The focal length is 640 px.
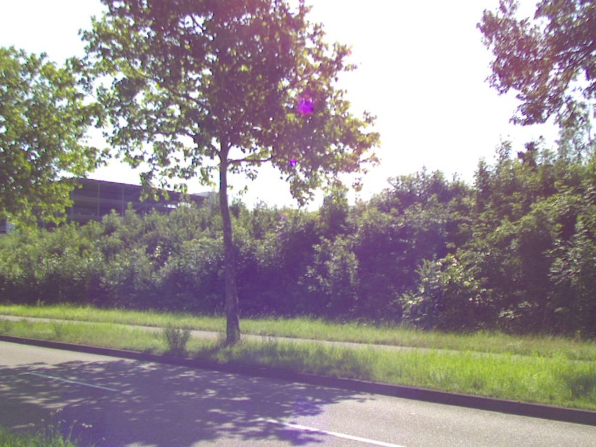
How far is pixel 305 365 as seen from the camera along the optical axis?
11758 millimetres

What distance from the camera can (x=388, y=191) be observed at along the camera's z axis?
31013 mm

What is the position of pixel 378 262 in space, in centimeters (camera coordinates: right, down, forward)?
(331, 157, 2660)

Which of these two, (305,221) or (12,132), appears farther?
(305,221)

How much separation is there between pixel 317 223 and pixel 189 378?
20.7 metres

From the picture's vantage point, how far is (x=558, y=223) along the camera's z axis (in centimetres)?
2413

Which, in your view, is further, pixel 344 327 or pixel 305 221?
pixel 305 221

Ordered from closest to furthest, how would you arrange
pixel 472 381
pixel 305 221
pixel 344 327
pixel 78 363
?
pixel 472 381 → pixel 78 363 → pixel 344 327 → pixel 305 221

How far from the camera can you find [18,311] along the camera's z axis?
36809 millimetres

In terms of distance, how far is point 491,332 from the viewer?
21006 millimetres

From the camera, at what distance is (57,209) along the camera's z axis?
2716 centimetres

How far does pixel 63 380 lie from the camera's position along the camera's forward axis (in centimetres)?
1088

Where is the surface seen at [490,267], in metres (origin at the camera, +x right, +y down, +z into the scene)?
(7.12, 1.61, 24.13)

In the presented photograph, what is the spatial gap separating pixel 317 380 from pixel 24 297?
36.3 meters

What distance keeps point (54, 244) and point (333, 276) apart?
28.6 m

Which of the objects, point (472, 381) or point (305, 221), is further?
point (305, 221)

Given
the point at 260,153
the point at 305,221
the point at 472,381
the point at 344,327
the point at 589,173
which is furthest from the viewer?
the point at 305,221

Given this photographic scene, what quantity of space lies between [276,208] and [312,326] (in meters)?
13.6

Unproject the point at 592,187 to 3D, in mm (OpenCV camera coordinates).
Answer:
(10486, -1195, 23550)

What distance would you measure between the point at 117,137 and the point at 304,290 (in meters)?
14.1

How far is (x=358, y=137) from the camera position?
48.5 ft

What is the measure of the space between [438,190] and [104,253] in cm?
2405

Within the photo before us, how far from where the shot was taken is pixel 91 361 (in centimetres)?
1401
